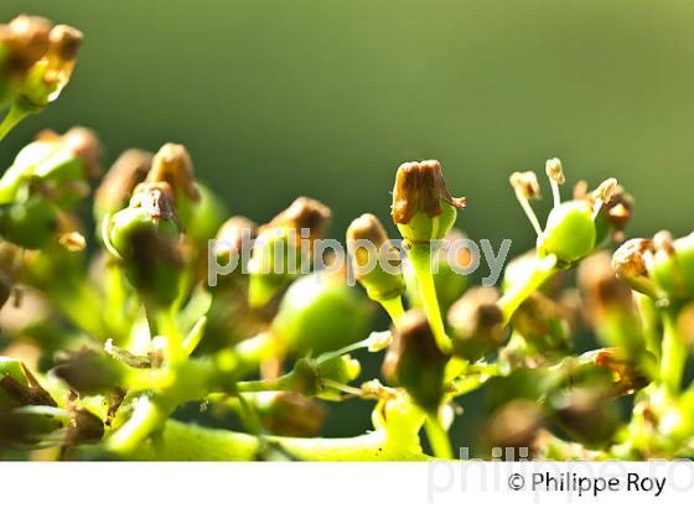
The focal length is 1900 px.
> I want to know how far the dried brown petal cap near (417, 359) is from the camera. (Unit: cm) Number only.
6.0
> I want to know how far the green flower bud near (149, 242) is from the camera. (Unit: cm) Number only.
6.2
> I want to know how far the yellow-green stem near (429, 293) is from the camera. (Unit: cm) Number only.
6.3
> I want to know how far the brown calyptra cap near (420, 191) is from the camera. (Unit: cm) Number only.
6.4
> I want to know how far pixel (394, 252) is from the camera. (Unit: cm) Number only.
6.7
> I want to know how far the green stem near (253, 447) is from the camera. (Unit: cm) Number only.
6.2
